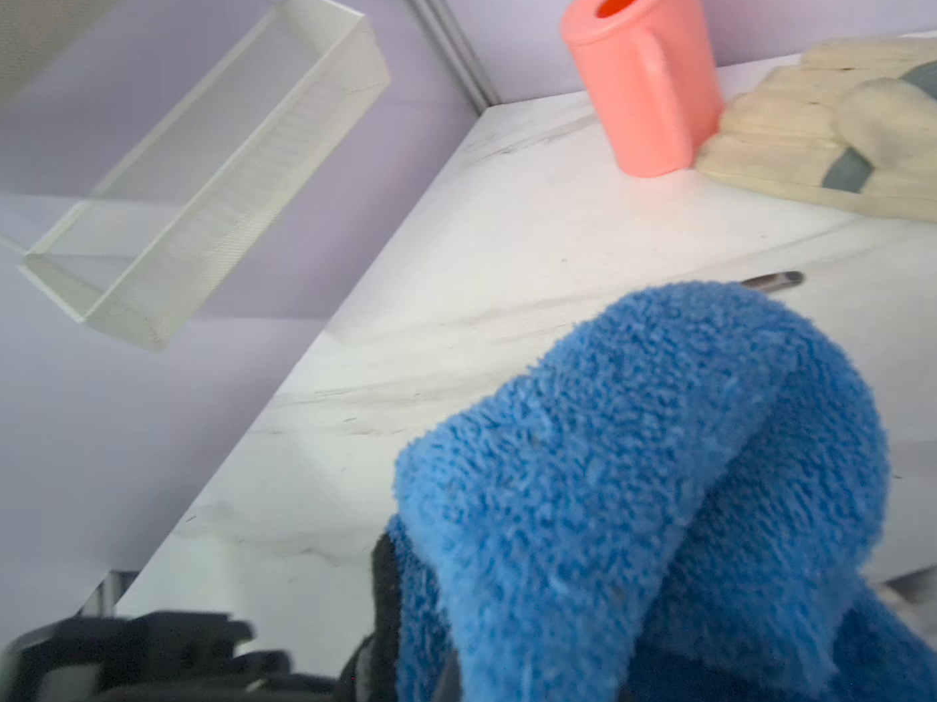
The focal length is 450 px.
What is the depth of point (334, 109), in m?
0.422
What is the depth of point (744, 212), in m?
0.307
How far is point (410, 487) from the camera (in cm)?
8.1
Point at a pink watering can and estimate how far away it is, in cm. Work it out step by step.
Pixel: (633, 27)
Edge pixels: (579, 72), (710, 44)
Apparent span = sqrt((710 - 579)^2 + (72 - 44)^2) = 134 px
Real span ≈ 9.2 cm
Depth = focal length * real span / apparent span = 450 * 9.2 / 134 = 30.9 cm
